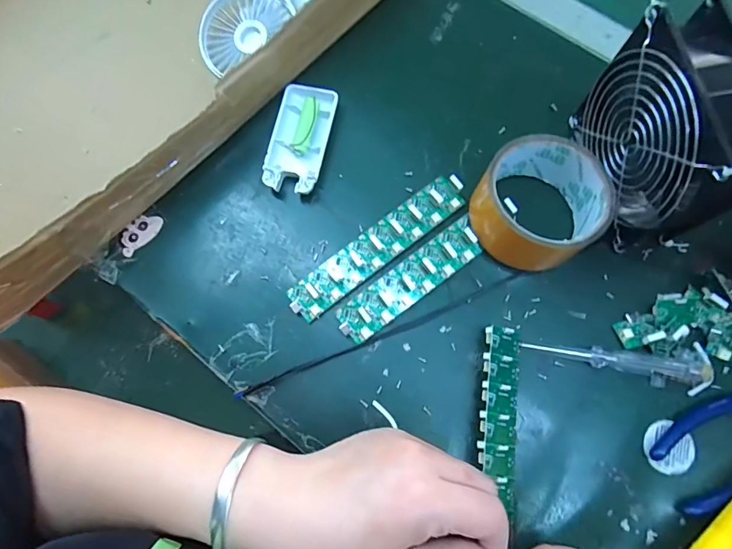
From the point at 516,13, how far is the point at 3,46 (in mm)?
485

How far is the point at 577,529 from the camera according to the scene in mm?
292

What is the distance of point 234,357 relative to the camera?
1.095 feet

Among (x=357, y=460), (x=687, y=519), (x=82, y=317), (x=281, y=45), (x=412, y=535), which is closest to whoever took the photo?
(x=412, y=535)

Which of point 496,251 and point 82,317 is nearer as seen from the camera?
point 496,251

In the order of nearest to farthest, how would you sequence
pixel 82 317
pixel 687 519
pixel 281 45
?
pixel 687 519 → pixel 281 45 → pixel 82 317

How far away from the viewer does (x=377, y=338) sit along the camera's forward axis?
0.331 m

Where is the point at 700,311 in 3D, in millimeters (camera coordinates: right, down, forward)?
(244, 27, 320)

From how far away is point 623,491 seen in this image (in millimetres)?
297

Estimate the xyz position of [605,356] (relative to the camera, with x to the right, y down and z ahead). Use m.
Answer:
(0.169, 0.058, 0.311)

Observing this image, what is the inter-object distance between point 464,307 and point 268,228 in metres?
0.169

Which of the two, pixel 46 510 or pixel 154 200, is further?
pixel 154 200

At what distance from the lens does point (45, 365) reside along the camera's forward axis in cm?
102.5

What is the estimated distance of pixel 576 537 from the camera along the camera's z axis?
292 millimetres

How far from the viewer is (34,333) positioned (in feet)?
3.351

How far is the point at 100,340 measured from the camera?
3.498 ft

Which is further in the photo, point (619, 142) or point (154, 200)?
point (154, 200)

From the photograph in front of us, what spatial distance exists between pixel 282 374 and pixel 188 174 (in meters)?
0.186

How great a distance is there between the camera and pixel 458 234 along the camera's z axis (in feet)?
1.124

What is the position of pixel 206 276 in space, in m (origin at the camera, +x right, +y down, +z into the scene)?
(-0.126, 0.001, 0.350)

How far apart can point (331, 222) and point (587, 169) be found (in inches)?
7.69

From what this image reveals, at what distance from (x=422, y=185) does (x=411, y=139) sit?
0.145 feet

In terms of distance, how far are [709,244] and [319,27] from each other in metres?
0.356
